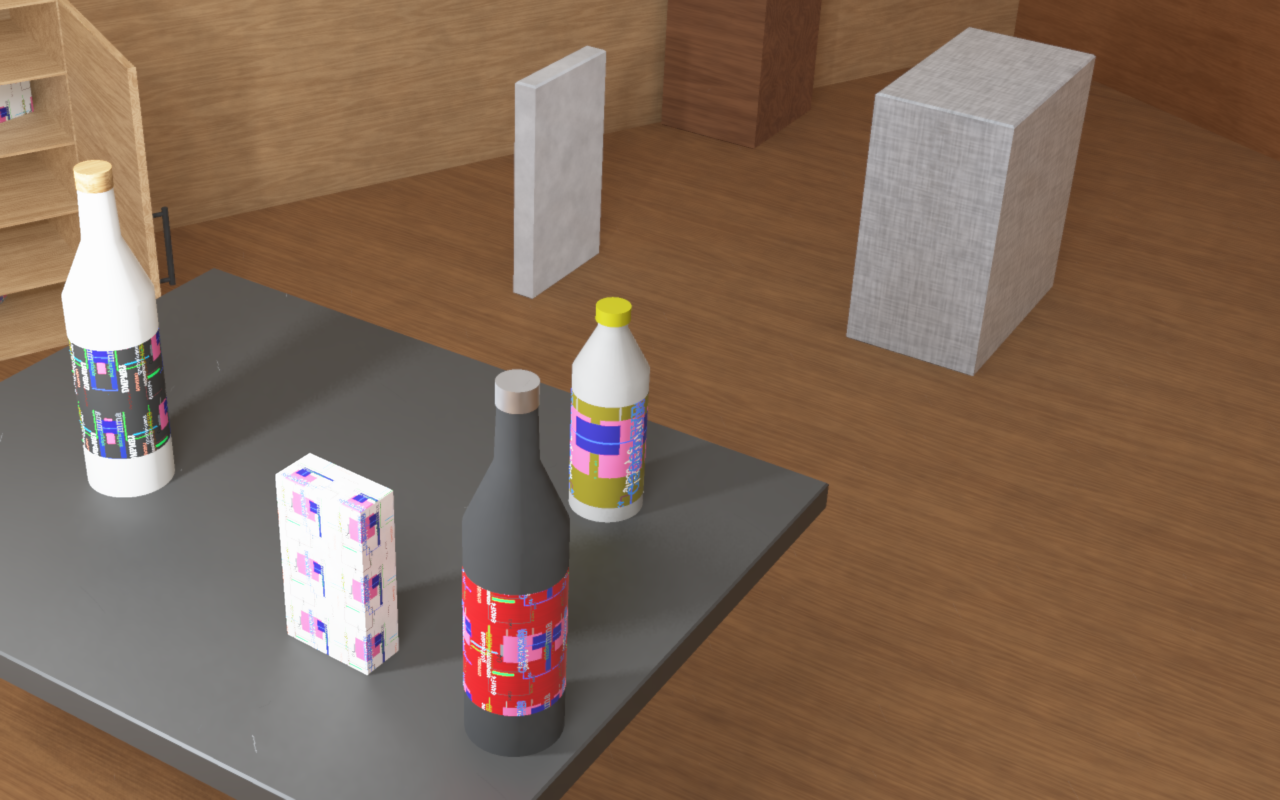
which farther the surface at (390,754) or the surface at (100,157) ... surface at (100,157)
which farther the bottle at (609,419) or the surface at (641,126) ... surface at (641,126)
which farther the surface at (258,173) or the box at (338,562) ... surface at (258,173)
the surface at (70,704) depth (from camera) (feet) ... 4
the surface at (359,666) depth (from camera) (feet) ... 4
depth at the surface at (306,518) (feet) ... 4
